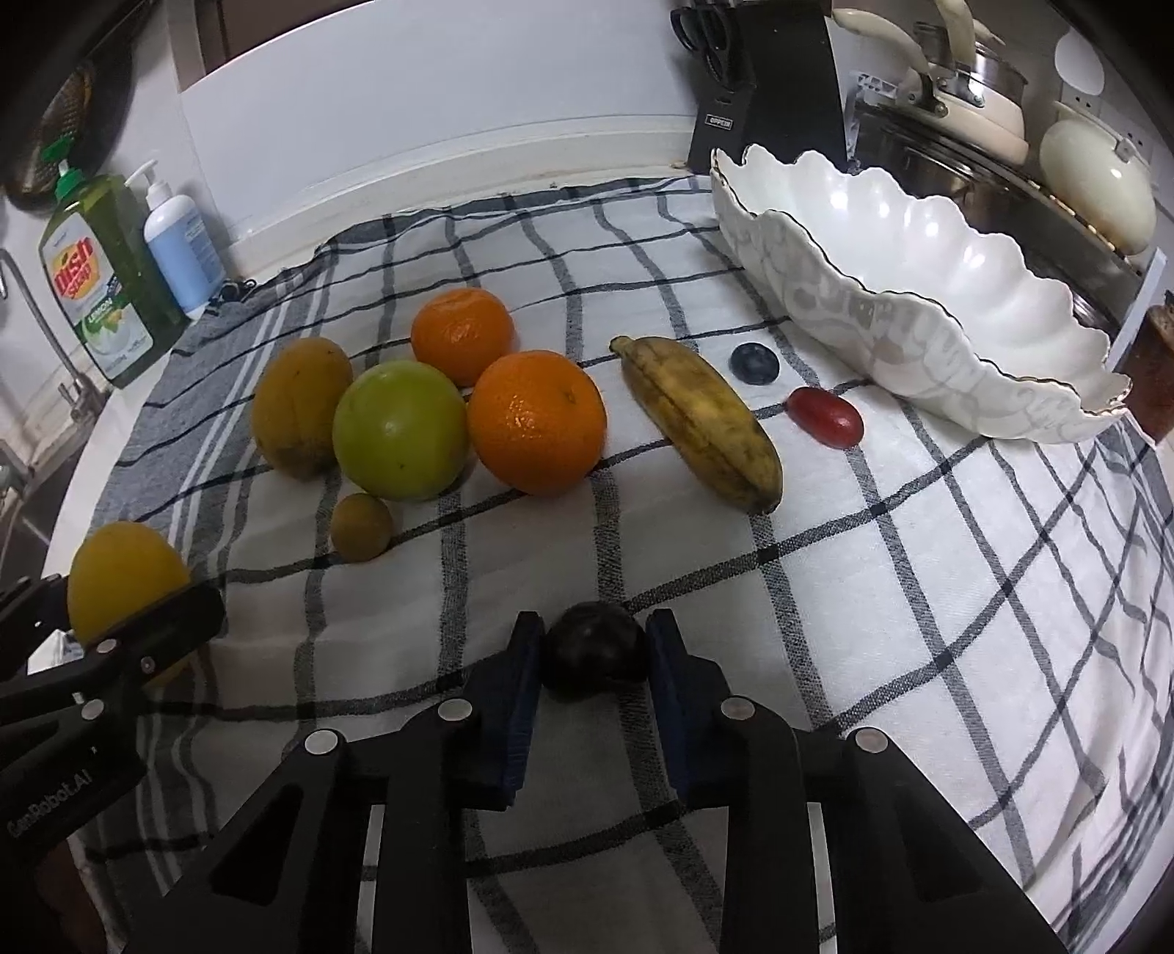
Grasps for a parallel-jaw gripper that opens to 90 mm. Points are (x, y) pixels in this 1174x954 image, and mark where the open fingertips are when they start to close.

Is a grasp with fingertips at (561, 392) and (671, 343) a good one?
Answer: No

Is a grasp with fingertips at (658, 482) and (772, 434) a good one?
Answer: Yes

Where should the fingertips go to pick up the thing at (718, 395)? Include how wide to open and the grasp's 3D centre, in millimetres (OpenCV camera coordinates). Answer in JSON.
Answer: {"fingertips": [[650, 481], [761, 411]], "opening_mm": 57, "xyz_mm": [42, -22, 158]}

